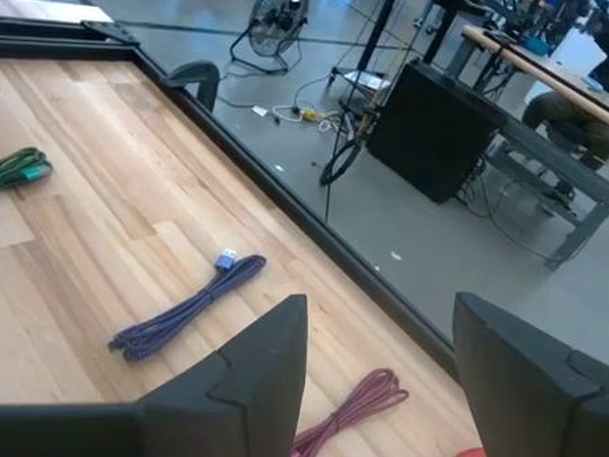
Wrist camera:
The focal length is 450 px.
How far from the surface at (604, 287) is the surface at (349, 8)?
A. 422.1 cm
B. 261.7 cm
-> A
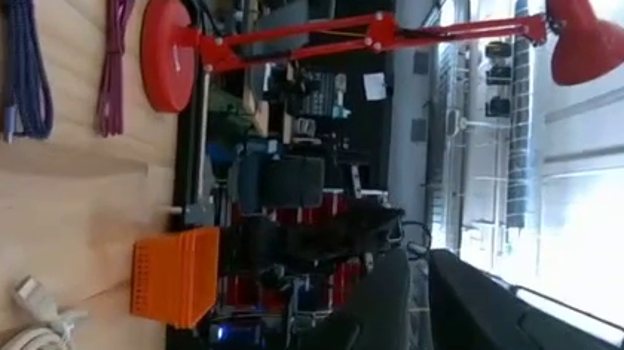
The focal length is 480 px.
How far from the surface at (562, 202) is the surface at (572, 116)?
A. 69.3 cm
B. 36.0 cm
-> A
